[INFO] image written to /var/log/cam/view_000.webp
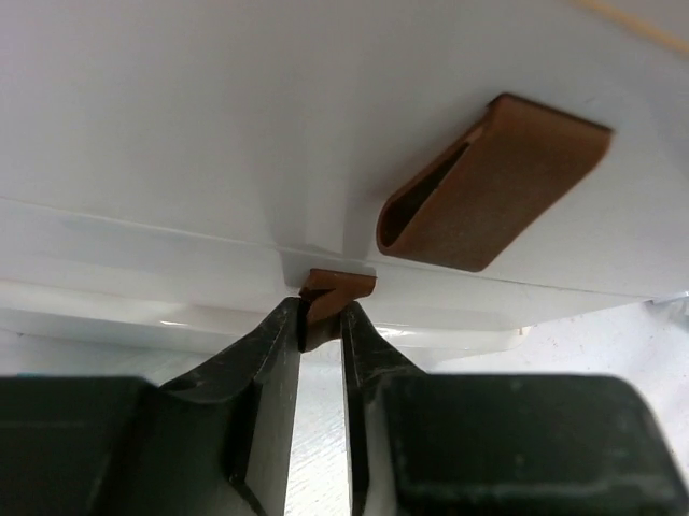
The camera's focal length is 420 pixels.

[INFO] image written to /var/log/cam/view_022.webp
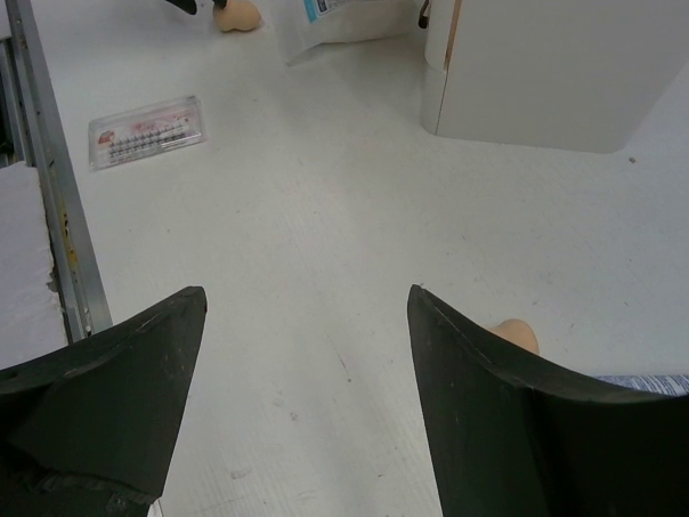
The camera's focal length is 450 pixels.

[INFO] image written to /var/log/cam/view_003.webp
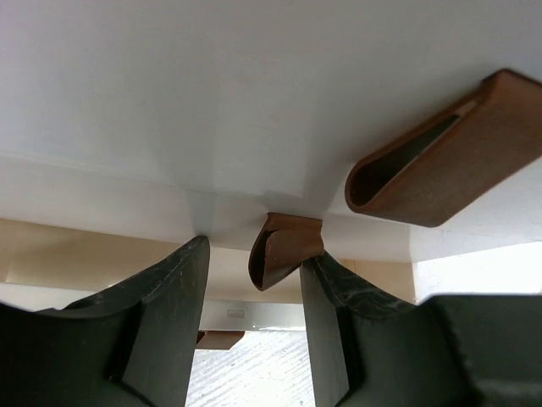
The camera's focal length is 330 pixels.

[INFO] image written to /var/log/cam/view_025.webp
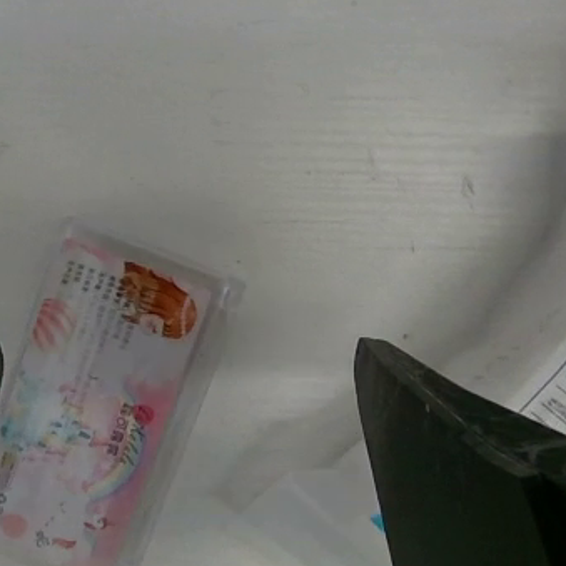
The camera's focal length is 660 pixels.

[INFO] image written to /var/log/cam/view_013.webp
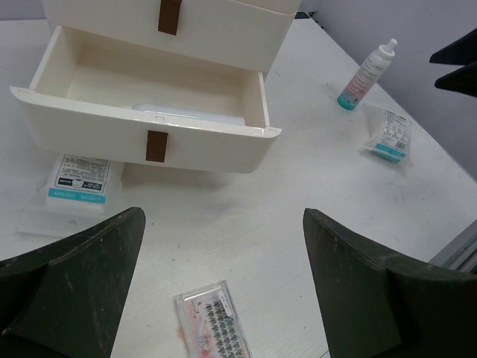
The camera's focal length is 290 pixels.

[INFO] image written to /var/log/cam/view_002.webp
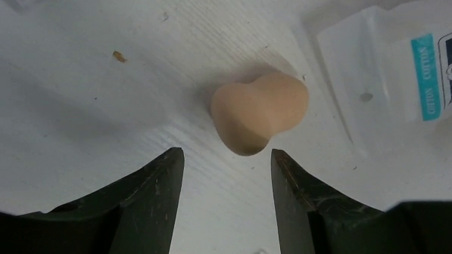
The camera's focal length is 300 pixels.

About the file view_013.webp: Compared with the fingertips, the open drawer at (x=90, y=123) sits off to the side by 13.6 centimetres to the left.
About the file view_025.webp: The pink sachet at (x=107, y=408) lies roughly 7.3 centimetres from the fingertips.
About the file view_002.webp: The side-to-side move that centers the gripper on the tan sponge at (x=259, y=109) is 1.6 centimetres to the right.
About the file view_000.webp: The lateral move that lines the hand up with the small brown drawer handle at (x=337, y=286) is 0.6 centimetres to the right.
